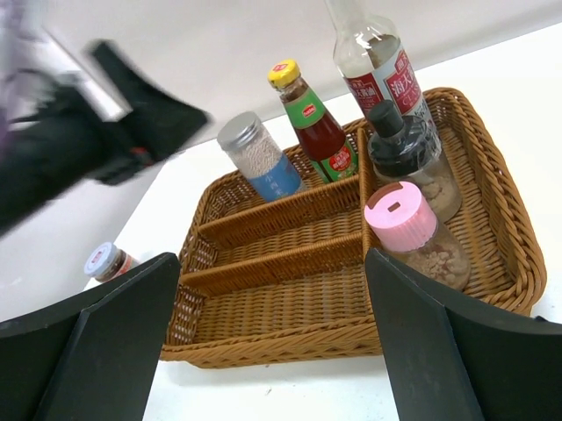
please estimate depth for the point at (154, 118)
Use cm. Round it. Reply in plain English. Approximately 28 centimeters.
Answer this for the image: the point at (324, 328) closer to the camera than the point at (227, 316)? Yes.
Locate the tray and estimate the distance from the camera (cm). (263, 340), 32 centimeters
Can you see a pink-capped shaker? Yes.
